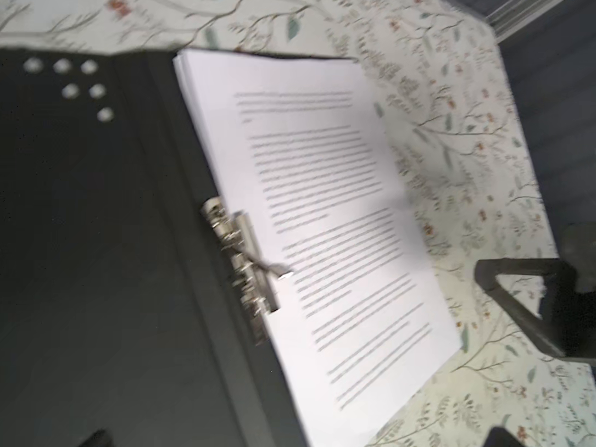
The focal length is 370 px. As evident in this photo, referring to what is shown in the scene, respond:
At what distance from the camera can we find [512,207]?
551mm

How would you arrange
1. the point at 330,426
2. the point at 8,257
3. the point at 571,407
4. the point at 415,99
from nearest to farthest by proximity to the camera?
the point at 8,257 < the point at 330,426 < the point at 415,99 < the point at 571,407

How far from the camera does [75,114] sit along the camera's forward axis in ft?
0.740

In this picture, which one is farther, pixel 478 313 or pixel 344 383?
pixel 478 313

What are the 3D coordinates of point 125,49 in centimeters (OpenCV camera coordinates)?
(-11.8, -11.1, 25.8)

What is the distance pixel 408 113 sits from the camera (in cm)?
45.0

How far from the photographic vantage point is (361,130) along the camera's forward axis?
0.387 m

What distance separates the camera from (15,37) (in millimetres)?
219

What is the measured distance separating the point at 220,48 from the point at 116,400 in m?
0.252

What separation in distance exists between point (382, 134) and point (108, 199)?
0.285 metres

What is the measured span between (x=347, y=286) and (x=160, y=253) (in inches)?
6.35

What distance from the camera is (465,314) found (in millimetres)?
417

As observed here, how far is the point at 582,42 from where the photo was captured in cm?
63.6

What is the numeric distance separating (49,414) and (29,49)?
192mm

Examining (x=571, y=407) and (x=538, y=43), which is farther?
(x=538, y=43)

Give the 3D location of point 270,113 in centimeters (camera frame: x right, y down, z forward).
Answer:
(-2.3, -8.5, 31.4)

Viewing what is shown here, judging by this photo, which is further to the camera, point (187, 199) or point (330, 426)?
point (330, 426)

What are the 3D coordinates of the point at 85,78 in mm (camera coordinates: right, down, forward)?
(-133, -84, 235)

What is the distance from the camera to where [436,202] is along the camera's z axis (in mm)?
439

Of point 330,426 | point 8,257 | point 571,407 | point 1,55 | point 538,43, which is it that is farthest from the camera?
point 538,43

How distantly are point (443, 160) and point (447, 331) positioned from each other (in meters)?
0.202

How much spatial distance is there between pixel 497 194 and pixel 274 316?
41.7cm

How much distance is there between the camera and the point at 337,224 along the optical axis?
334 millimetres
